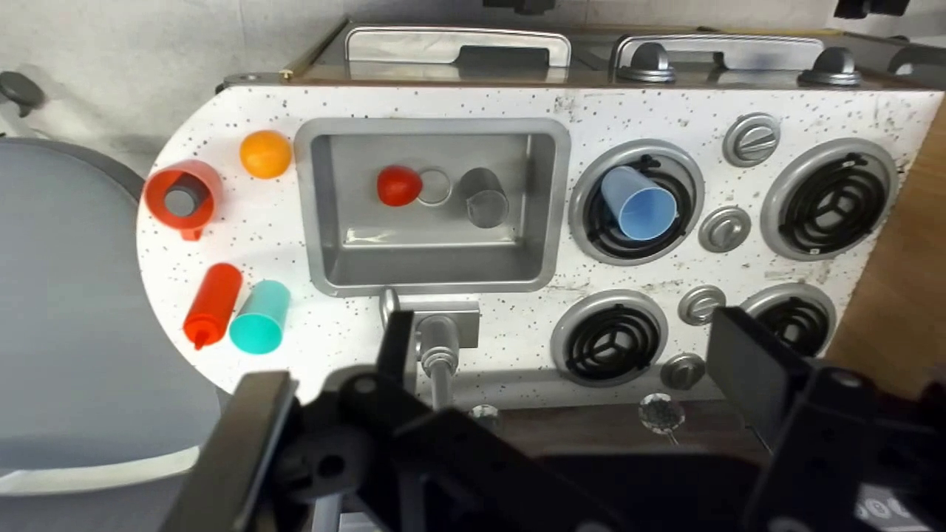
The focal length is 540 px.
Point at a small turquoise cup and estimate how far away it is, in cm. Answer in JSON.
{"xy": [261, 318], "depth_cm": 48.9}
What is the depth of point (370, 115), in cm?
47.4
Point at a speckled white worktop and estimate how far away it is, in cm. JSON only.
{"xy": [332, 324], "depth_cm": 56.9}
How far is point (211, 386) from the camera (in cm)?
71.9
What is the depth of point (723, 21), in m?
0.960
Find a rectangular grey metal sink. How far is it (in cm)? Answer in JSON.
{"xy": [435, 125], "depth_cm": 48.3}
